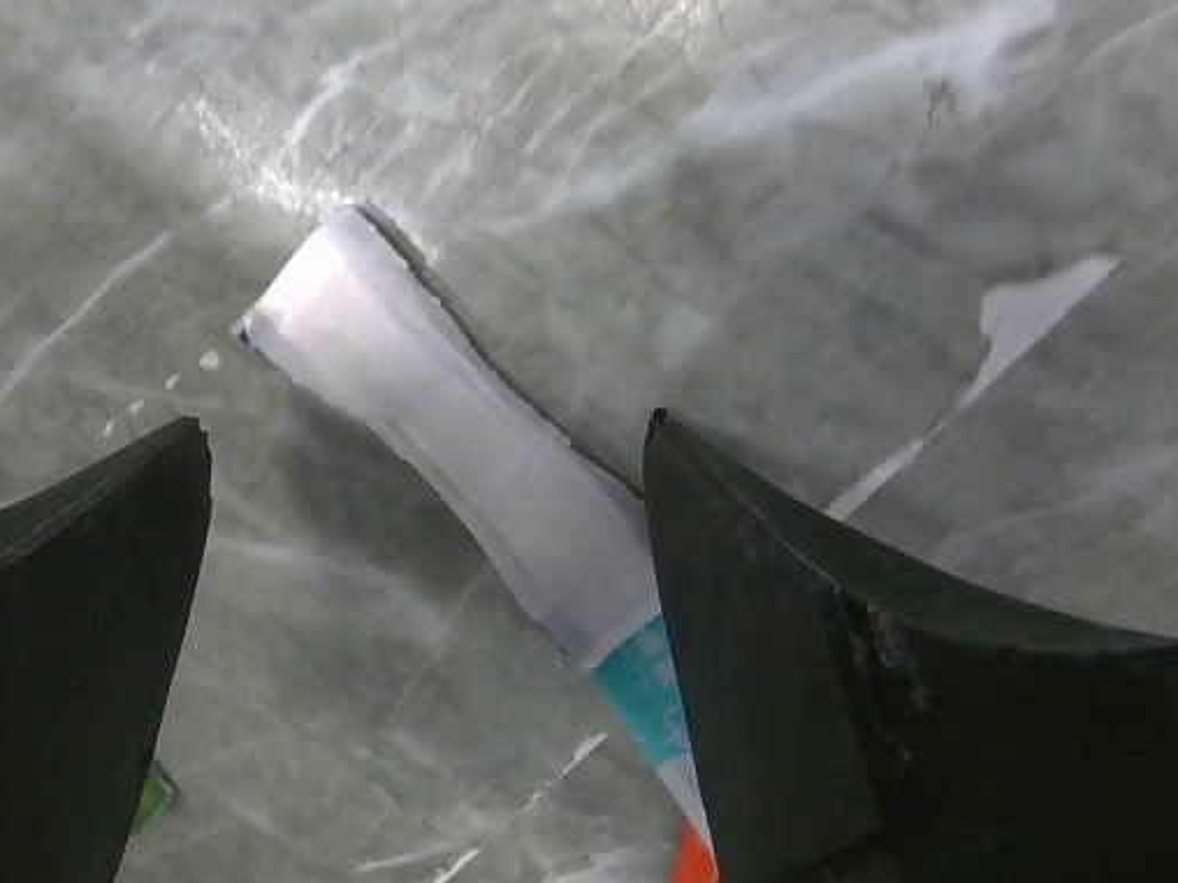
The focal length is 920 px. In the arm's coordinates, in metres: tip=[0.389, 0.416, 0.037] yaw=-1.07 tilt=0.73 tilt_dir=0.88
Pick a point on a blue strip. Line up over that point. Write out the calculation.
Blue strip: at (638, 680)
Spot straight below the gripper: (442, 426)
Gap right in the picture ≈ 0.035 m
Gap up in the picture ≈ -0.040 m
Picture right, in the arm's axes = (cos(yaw), sin(yaw)) = (cos(-1.07), sin(-1.07)) = (0.480, -0.877)
Picture up, in the arm's axes = (-sin(yaw), cos(yaw)) = (0.877, 0.480)
Move = gap right × picture right + gap up × picture up = 0.035 × (0.480, -0.877) + (-0.040) × (0.877, 0.480) = (-0.018, -0.050) m
New position = tip + move = (0.389, 0.416) + (-0.018, -0.050) = (0.371, 0.366) m
Length of the move = √((-0.018)² + (-0.050)²) = 0.053 m
Lined up already (within 0.02 m)? 0.053 ≥ 0.02, so no
